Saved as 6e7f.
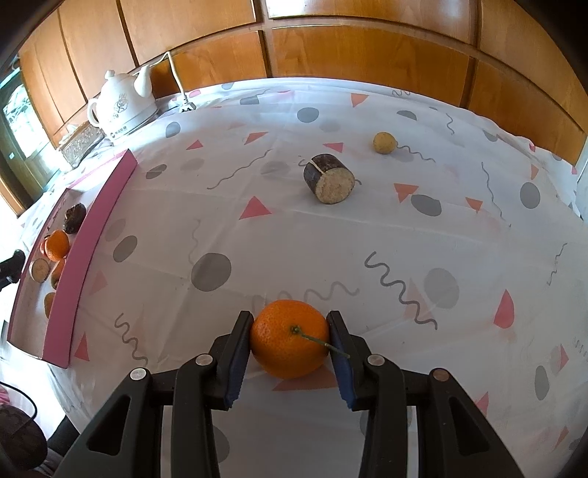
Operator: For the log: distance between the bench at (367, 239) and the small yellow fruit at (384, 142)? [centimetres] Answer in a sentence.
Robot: A straight line from the bench at (367, 239) to the small yellow fruit at (384, 142) would be 13.0 cm long.
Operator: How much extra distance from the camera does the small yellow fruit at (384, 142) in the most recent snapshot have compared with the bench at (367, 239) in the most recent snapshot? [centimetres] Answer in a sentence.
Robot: The small yellow fruit at (384, 142) in the most recent snapshot is more remote from the camera than the bench at (367, 239) in the most recent snapshot by 4.9 cm.
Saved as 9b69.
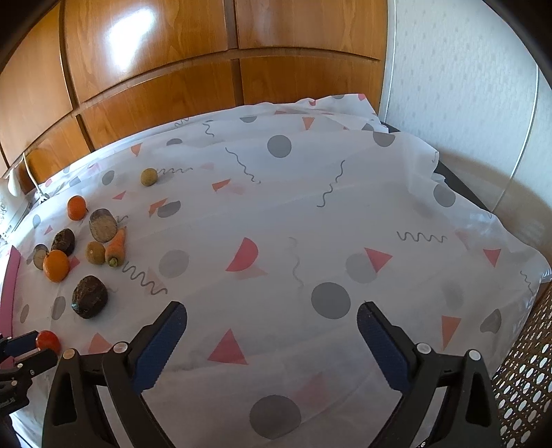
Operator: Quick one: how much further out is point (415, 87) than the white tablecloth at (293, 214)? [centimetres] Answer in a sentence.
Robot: The depth of point (415, 87) exceeds that of the white tablecloth at (293, 214) by 10.8 cm.
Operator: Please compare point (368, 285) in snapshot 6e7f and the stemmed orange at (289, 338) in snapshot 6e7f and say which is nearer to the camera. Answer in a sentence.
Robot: For point (368, 285) in snapshot 6e7f versus the stemmed orange at (289, 338) in snapshot 6e7f, closer to the camera is the stemmed orange at (289, 338) in snapshot 6e7f.
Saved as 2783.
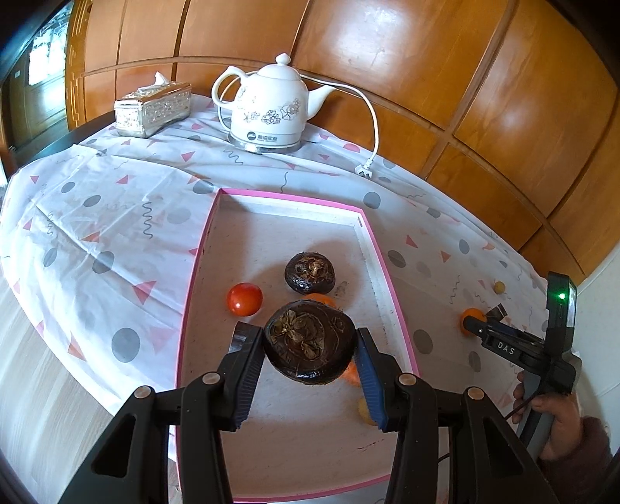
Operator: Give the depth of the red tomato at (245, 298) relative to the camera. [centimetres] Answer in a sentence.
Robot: Seen from the camera, the red tomato at (245, 298) lies at a depth of 18.7 cm.
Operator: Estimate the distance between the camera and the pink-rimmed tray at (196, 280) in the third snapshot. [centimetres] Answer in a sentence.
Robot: The range from the camera to the pink-rimmed tray at (196, 280) in the third snapshot is 19.1 cm.
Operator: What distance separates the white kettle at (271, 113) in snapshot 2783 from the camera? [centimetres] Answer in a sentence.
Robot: Looking through the camera, the white kettle at (271, 113) in snapshot 2783 is about 34.2 cm away.
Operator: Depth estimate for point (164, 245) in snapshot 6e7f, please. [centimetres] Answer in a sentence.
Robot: Looking through the camera, point (164, 245) in snapshot 6e7f is about 17.0 cm away.
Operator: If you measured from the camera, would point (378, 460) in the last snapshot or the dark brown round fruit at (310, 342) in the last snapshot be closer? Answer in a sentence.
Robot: When point (378, 460) in the last snapshot and the dark brown round fruit at (310, 342) in the last snapshot are compared by distance to the camera, the closer is the dark brown round fruit at (310, 342) in the last snapshot.
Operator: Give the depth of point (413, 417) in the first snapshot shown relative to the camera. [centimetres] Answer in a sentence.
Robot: The distance between the lens and point (413, 417) in the first snapshot shown is 8.7 cm.
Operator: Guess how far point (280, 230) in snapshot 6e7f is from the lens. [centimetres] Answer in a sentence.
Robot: Seen from the camera, point (280, 230) in snapshot 6e7f lies at a depth of 16.9 cm.
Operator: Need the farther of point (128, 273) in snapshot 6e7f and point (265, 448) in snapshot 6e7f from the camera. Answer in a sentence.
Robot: When point (128, 273) in snapshot 6e7f and point (265, 448) in snapshot 6e7f are compared by camera distance, the farther is point (128, 273) in snapshot 6e7f.
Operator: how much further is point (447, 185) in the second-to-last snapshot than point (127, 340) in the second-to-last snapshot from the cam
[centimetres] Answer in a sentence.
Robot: How much farther point (447, 185) in the second-to-last snapshot is than point (127, 340) in the second-to-last snapshot from the camera: 12.7 cm.
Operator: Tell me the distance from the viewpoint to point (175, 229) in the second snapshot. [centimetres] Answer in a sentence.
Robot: As far as I can tell, point (175, 229) in the second snapshot is 20.5 cm from the camera.
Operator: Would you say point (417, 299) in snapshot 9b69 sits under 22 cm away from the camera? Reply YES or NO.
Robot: YES
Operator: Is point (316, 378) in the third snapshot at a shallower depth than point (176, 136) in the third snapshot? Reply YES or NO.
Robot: YES
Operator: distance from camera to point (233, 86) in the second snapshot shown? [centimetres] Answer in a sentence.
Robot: The camera is separated from point (233, 86) in the second snapshot shown by 36.6 cm.
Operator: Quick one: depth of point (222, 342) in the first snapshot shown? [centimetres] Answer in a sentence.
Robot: The camera's distance to point (222, 342) in the first snapshot shown comes out to 9.0 cm.
